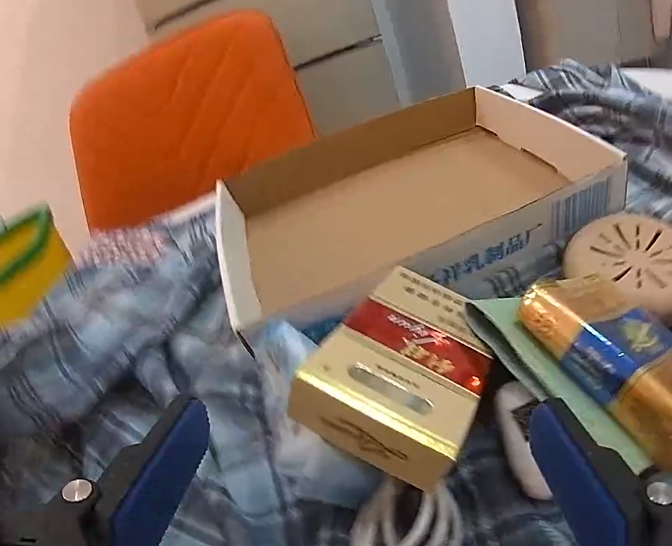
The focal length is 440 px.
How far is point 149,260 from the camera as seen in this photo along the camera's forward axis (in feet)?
1.16

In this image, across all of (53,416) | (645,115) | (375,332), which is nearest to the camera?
(375,332)

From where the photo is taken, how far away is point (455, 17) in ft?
3.43

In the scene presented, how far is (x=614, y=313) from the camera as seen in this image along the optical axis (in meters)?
0.14

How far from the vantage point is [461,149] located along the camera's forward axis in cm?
34.3

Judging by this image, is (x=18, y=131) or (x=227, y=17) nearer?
(x=227, y=17)

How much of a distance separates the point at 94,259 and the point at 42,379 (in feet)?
0.59

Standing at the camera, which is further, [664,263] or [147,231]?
[147,231]

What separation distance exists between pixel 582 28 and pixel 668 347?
4.882 feet

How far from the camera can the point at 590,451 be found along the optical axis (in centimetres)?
7.4

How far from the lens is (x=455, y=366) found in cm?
14.6

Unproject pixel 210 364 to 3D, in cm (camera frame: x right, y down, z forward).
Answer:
(-6.6, 4.8, 22.0)

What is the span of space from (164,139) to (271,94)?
0.16 metres

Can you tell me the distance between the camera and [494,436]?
0.15m

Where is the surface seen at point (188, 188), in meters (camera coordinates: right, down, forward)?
(-0.190, -0.108, 0.529)

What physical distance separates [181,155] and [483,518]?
1.676 feet

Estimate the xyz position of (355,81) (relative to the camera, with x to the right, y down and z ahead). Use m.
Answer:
(0.044, -0.478, 1.017)

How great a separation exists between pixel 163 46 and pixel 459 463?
539 millimetres

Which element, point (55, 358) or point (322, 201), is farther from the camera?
point (322, 201)

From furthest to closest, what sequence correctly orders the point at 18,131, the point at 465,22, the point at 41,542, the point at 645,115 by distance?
the point at 18,131 → the point at 465,22 → the point at 645,115 → the point at 41,542

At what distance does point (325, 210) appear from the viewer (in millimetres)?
331

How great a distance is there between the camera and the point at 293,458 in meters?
0.14

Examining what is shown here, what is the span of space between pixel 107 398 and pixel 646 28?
6.300 feet
